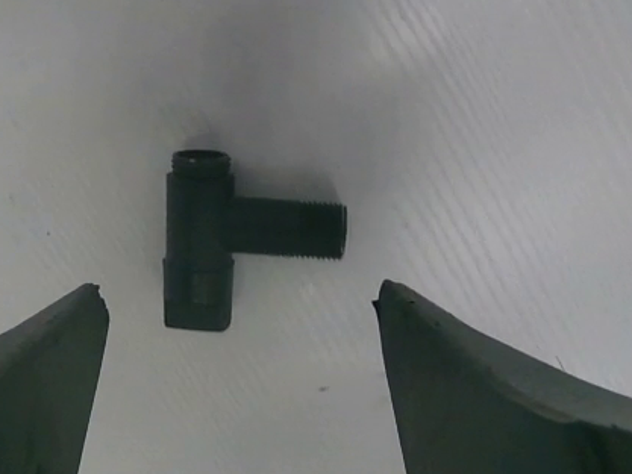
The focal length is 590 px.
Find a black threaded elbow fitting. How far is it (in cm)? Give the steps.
Pixel: (212, 223)
Endpoints: (166, 239), (345, 245)
Size in pixels = sqrt((345 - 166)**2 + (245 - 239)**2) = 179 px
Real size ~ 6.2 cm
Distance = focal length * real size / size in pixels = 590 * 6.2 / 179 = 20.4 cm
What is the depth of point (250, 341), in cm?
23.4
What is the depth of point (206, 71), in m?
0.202
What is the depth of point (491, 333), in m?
0.220
